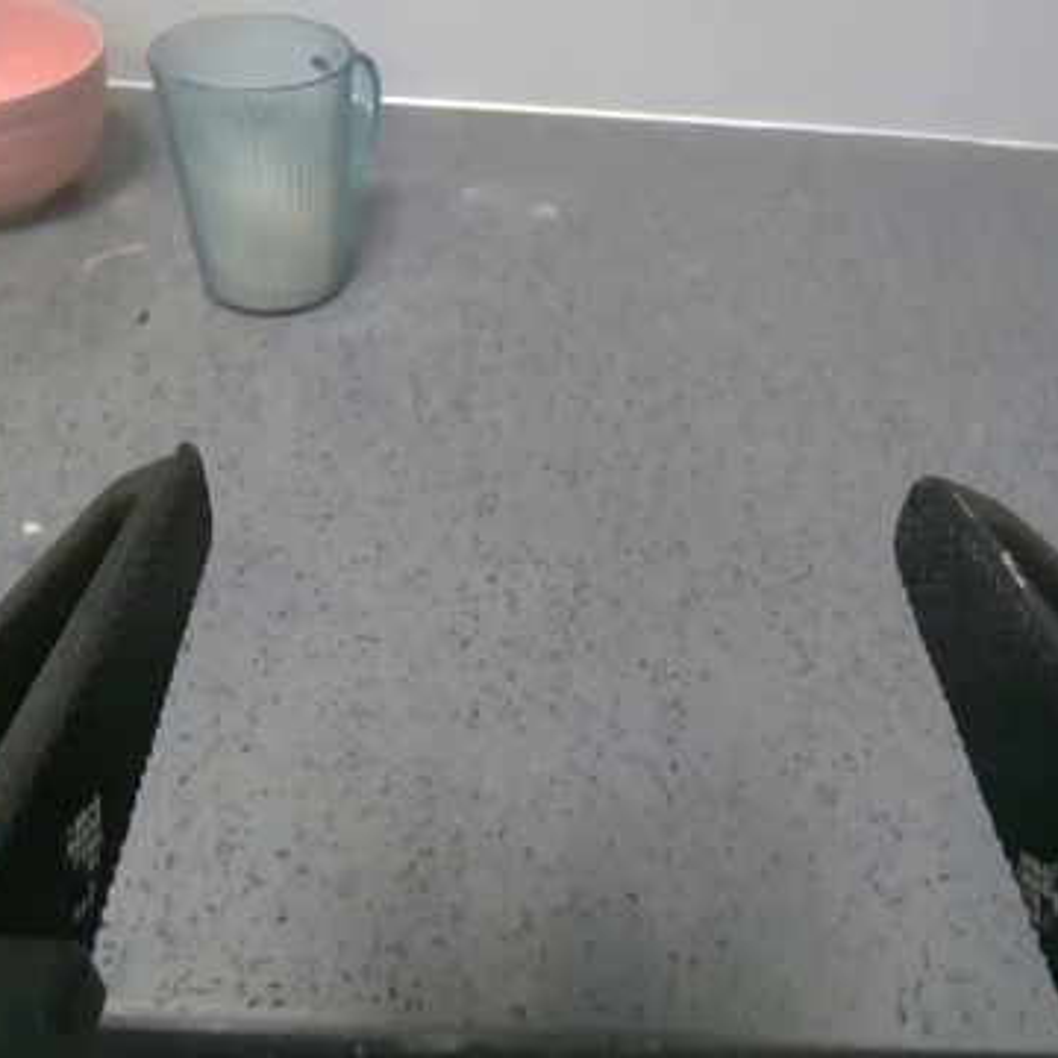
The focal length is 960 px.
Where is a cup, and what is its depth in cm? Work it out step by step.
Location: (263, 157)
Edges: (180, 181), (377, 132)
Apparent size = √((377 - 180)² + (181 - 132)²) = 203 px
Real size ≈ 8.8 cm
Distance from the camera = focal length · real size / apparent size = 960 · 8.8 / 203 = 41.6 cm
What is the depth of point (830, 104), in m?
0.619
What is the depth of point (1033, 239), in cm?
54.1
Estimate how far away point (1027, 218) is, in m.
0.558
